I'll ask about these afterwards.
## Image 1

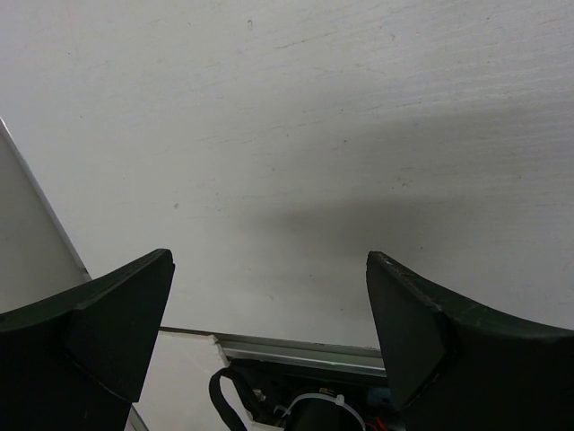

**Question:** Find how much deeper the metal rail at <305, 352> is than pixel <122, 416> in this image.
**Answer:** 0.199m

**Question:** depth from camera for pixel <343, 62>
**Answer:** 0.183m

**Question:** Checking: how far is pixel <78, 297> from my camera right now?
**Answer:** 0.092m

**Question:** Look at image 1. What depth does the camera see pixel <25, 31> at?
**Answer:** 0.252m

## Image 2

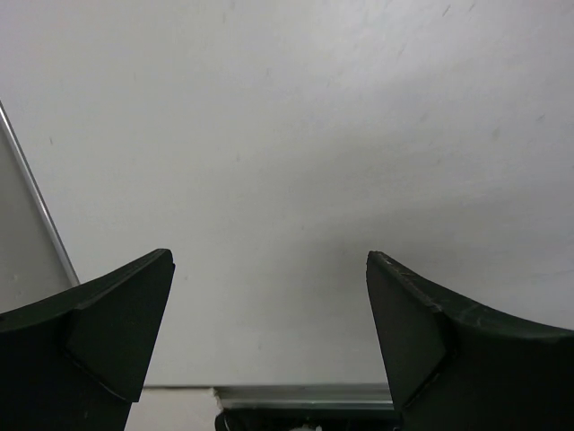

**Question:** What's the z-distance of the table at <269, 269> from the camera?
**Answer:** 0.331m

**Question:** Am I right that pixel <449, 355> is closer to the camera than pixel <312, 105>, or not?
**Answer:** yes

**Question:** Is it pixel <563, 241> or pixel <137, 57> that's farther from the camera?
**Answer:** pixel <137, 57>

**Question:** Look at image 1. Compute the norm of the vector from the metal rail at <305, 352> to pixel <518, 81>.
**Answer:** 0.247m

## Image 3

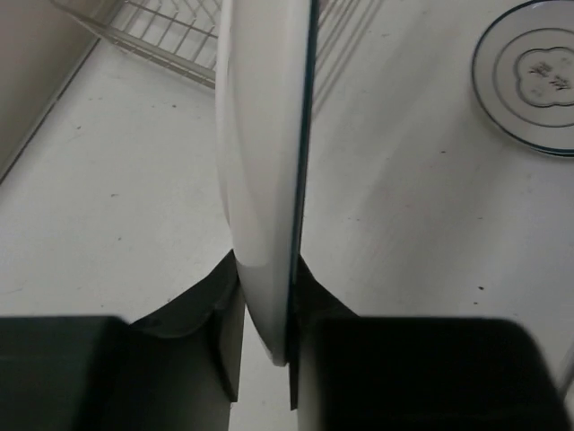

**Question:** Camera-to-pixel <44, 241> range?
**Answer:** 0.470m

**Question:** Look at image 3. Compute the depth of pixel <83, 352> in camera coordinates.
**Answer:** 0.036m

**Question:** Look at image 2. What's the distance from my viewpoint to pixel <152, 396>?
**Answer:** 0.447m

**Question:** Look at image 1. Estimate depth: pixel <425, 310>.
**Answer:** 0.088m

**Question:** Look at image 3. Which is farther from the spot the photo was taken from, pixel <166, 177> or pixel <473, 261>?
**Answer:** pixel <166, 177>

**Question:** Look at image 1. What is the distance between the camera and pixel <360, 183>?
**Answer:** 0.211m

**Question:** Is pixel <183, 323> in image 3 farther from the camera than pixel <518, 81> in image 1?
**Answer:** no

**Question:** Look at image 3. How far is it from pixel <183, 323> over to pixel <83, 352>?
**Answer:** 0.038m

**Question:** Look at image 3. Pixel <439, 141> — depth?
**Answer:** 0.401m

